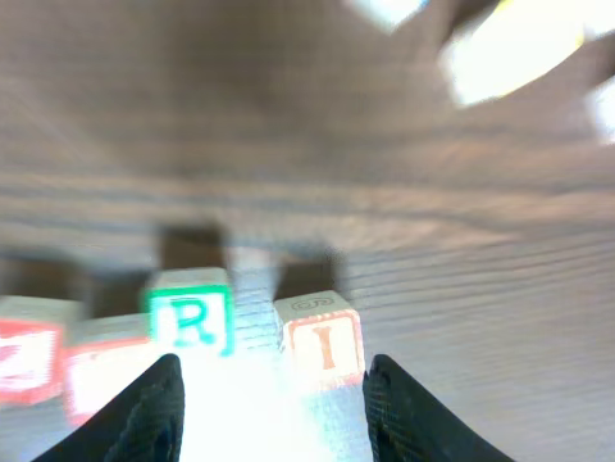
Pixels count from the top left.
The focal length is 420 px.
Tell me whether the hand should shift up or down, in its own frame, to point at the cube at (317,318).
Down
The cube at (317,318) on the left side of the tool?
Nope
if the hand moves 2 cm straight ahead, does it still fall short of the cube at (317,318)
Yep
